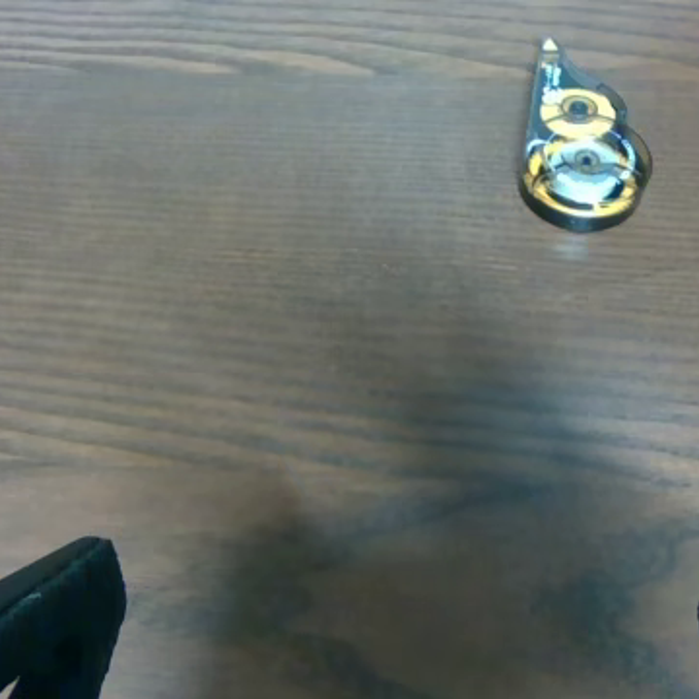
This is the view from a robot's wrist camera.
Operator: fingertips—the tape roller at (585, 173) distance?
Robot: 6.9 inches
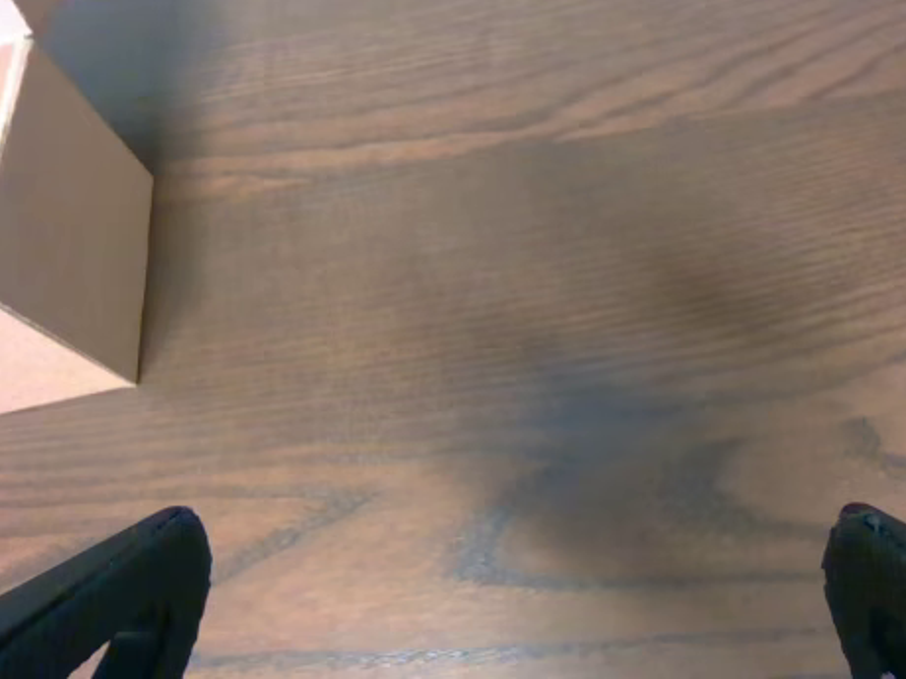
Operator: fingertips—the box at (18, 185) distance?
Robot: 10.6 inches
